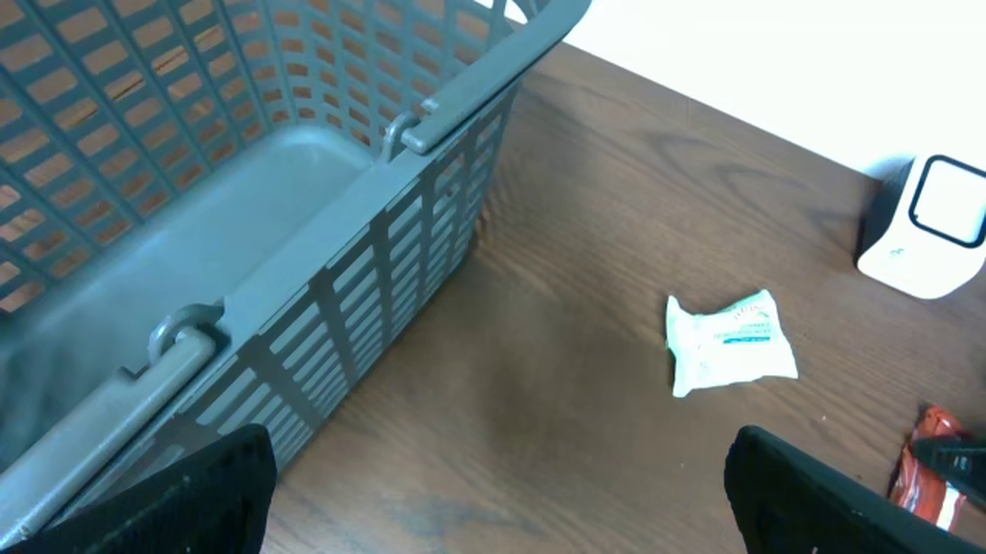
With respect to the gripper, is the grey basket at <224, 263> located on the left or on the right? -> Measured against the claw, the grey basket at <224, 263> lies left.
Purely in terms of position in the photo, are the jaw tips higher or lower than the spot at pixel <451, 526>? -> The jaw tips are higher in the photo.
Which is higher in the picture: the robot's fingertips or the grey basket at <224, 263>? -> The grey basket at <224, 263> is higher in the picture.
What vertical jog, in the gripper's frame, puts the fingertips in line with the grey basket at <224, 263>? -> The TCP, moving up or down in the gripper's frame to center on the grey basket at <224, 263>, needs to go 10.5 centimeters down.
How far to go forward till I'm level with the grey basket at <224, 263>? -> In the pointing direction, the distance still to close between the jaws and the grey basket at <224, 263> is 31.9 centimeters.
